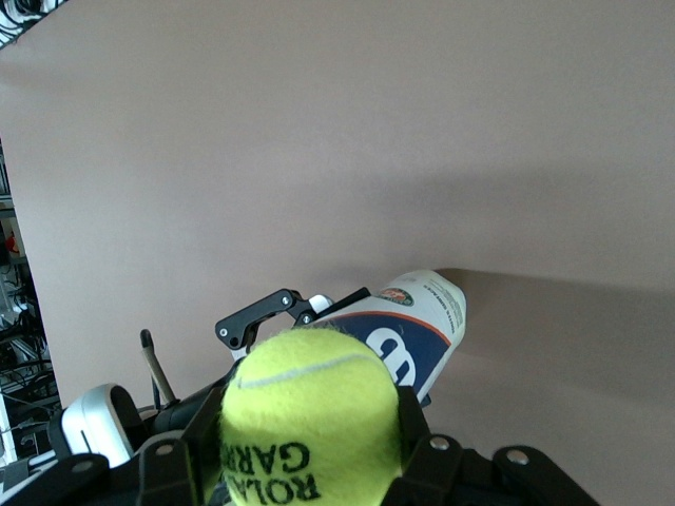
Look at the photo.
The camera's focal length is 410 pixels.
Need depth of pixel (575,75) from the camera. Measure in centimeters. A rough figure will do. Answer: about 27 centimeters
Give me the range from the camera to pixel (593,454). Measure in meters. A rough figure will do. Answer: about 0.31 meters
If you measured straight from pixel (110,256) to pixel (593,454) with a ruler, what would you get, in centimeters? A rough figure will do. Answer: about 77 centimeters
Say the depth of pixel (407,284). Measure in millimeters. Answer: about 281 millimeters
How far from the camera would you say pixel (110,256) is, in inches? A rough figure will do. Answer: about 30 inches
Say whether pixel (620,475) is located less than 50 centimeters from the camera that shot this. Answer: yes
